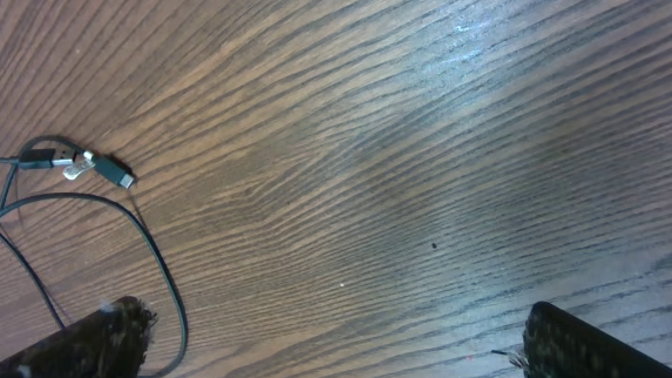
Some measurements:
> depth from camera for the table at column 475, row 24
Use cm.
Approximately 15.0 cm.
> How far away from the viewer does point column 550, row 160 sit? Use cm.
Approximately 15.3 cm.
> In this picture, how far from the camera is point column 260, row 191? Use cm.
Approximately 21.5 cm.
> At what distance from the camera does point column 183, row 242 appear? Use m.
Approximately 0.251 m.
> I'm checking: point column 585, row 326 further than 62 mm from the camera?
Yes.
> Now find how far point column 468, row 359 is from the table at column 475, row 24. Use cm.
Approximately 15.9 cm.
